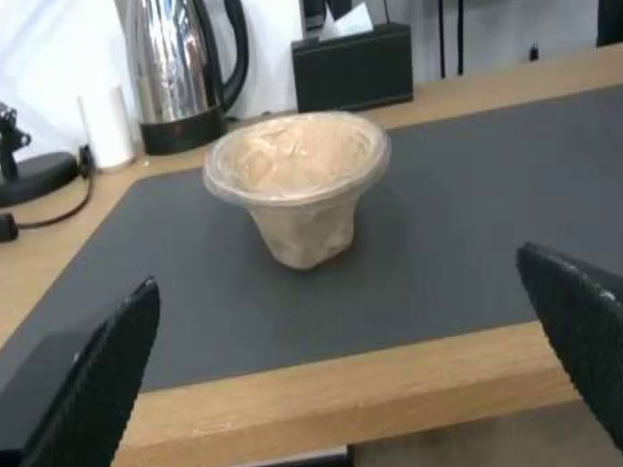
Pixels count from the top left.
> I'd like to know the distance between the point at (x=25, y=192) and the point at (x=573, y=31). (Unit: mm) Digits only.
3322
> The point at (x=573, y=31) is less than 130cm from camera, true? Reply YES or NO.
NO
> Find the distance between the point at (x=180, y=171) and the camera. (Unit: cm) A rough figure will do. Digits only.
63
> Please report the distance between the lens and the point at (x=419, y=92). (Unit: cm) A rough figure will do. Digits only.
80
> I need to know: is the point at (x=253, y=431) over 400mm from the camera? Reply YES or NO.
NO
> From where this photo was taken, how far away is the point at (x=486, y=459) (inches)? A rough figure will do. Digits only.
49
